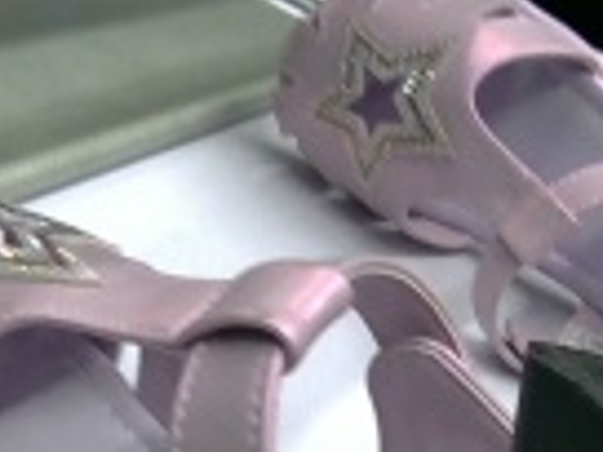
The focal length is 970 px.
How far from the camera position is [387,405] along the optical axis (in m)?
0.147

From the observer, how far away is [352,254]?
0.941 feet

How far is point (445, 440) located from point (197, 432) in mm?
57

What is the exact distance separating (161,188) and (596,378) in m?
0.204

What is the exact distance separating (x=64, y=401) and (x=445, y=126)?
130 mm

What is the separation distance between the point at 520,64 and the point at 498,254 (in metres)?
0.064

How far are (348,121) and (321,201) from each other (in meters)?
0.032

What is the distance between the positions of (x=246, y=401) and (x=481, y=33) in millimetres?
196

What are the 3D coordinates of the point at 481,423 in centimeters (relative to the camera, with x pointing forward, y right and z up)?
(13.9, 2.5, -2.8)

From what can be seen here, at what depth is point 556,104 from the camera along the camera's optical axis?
28.2cm

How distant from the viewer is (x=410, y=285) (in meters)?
0.133

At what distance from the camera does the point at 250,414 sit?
95 mm

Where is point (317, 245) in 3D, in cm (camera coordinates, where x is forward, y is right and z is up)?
(28.4, 0.4, -0.6)

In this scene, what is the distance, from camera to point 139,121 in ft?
0.972

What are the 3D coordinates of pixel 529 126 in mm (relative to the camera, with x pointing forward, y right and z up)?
(286, 62, 27)

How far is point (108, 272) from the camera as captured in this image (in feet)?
0.478

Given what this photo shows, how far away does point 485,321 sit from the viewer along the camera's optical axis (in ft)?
0.826

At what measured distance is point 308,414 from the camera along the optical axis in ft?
0.724
